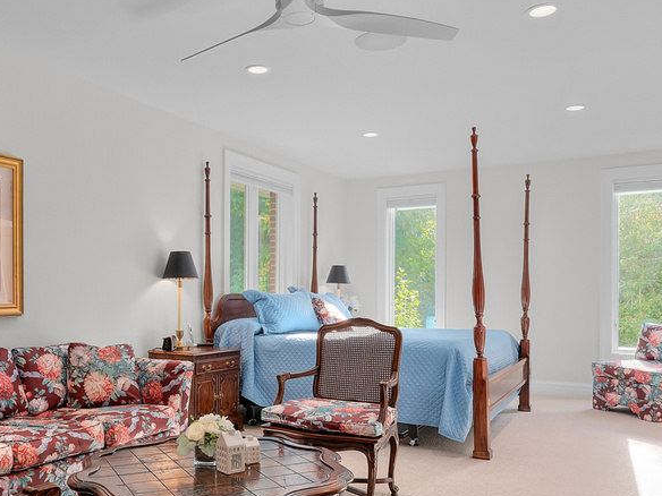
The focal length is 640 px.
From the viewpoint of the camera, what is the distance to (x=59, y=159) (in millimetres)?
4063

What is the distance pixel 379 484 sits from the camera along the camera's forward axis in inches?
148

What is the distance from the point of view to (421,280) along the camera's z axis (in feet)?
26.4

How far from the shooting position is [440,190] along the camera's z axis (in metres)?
7.92

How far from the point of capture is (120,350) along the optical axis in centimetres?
376

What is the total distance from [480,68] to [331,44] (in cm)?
106

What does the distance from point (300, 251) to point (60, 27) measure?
4054 mm

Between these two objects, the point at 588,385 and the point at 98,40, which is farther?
the point at 588,385

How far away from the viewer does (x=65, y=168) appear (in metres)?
4.10

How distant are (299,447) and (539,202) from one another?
5.42 meters

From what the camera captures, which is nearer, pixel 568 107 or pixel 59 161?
pixel 59 161

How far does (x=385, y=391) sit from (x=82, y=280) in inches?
85.7

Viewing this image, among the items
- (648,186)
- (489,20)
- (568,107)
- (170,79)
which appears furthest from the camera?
(648,186)

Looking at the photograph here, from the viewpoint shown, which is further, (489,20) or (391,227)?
(391,227)

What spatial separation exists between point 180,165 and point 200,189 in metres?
0.30

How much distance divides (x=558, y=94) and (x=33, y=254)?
3.82 meters

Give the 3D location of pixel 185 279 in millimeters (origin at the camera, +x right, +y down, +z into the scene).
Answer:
(-1198, 256, 5153)

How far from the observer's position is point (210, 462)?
246cm

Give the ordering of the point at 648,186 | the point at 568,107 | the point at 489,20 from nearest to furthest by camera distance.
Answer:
1. the point at 489,20
2. the point at 568,107
3. the point at 648,186

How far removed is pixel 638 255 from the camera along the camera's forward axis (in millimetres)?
7169

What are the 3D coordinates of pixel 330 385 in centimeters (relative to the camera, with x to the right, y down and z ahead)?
(-1, 85, 395)

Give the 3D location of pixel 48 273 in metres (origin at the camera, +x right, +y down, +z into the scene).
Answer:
(-1.81, 0.16, 3.92)

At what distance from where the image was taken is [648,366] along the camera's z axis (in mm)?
6220
